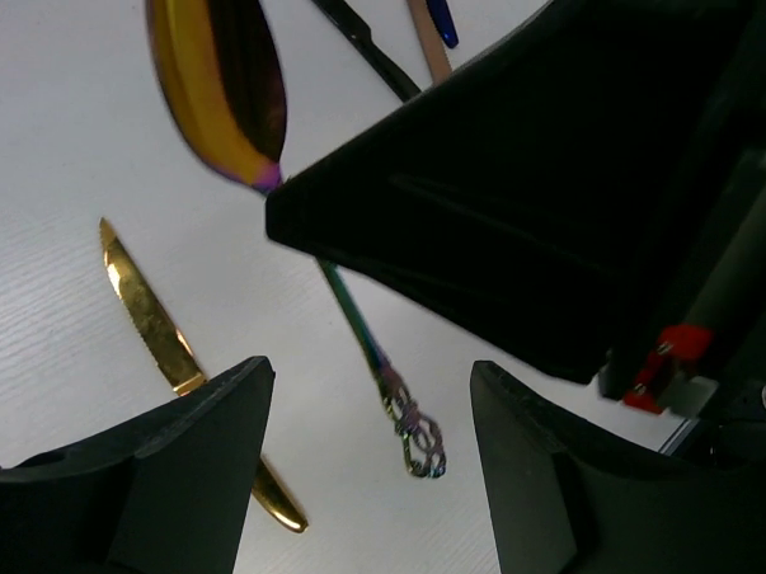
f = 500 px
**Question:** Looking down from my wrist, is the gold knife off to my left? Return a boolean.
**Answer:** True

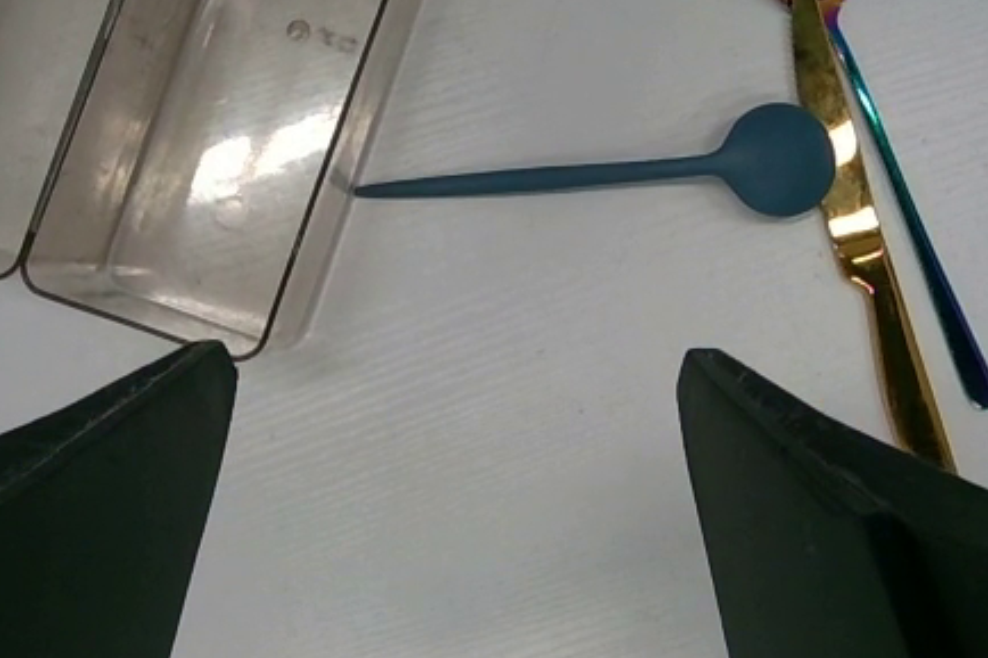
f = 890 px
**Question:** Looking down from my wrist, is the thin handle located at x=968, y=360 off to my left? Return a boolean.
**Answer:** False

